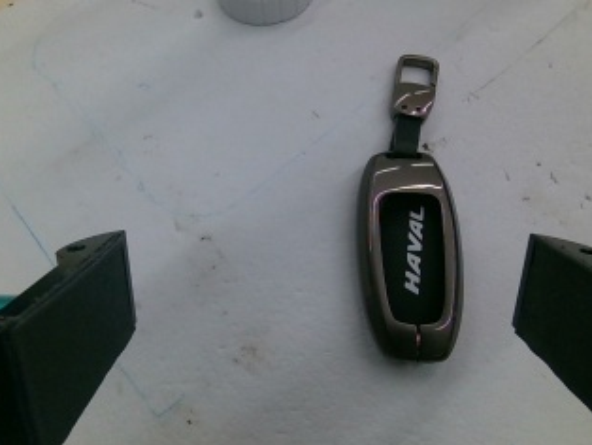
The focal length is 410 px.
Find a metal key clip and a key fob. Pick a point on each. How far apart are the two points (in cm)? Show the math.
Metal key clip: pixel (413, 95), depth ≈ 20.1 cm
Key fob: pixel (408, 238), depth ≈ 16.5 cm
Difference across the image ≈ 7.1 cm
Depth difference = 20.1 − 16.5 = 3.6 cm
Distance = √(difference across the image² + depth difference²) = √(7.1² + 3.6²) = 8.0 cm
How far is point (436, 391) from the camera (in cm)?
15.7
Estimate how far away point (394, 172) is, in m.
0.176
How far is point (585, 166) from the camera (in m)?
0.191
